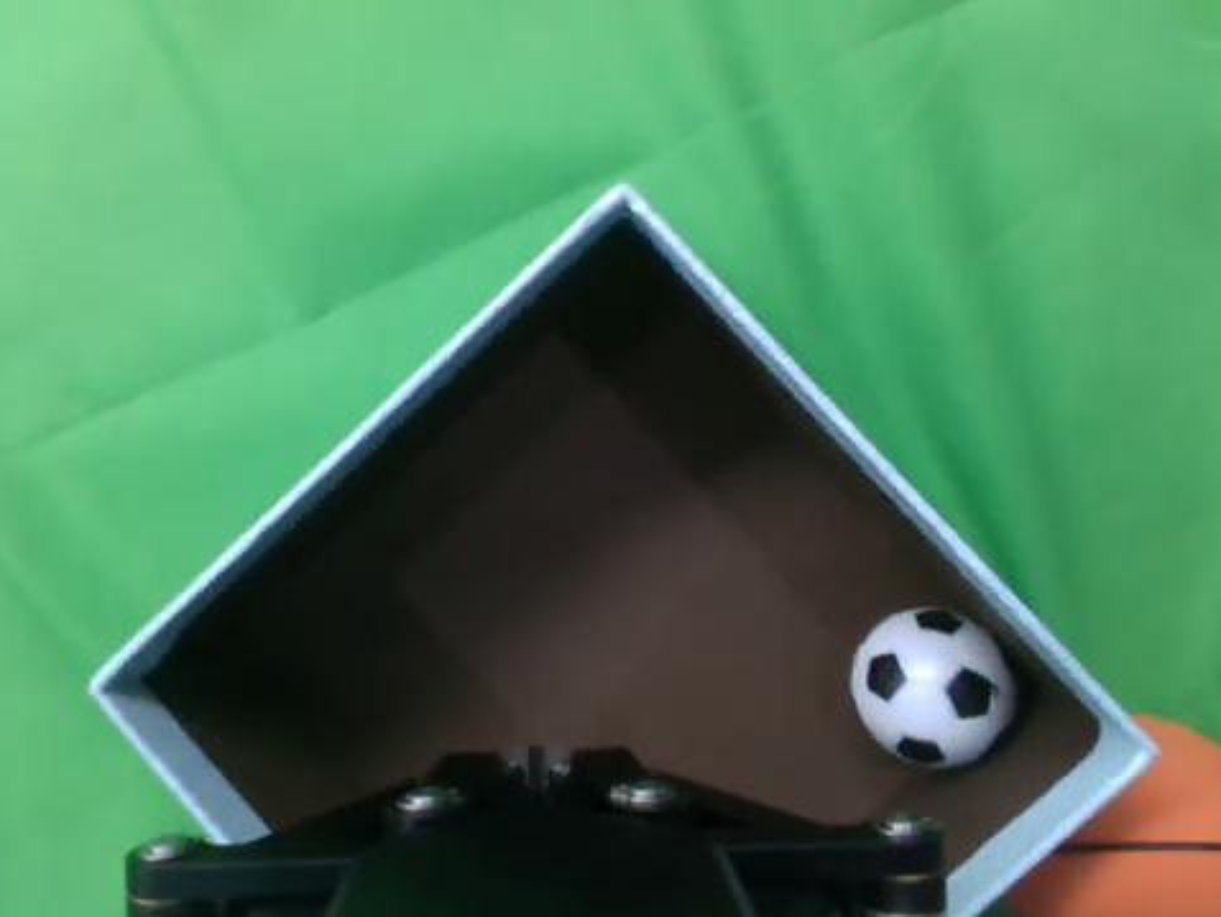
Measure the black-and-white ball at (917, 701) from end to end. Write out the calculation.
True span ≈ 3.3 cm
Opposite edges: (879, 741), (985, 634)
Span in pixels = √((985 - 879)² + (741 - 634)²) = 151 px
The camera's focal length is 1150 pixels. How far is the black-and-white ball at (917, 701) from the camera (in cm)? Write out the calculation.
Distance from the camera = focal length · true span / span in pixels = 1150 · 3.3 / 151 = 25.1 cm
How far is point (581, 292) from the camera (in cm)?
29.1
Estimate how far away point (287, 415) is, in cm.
30.3
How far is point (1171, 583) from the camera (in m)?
0.28
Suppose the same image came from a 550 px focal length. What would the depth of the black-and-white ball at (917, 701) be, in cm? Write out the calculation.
Distance from the camera = focal length · true span / span in pixels = 550 · 3.3 / 151 = 12.0 cm
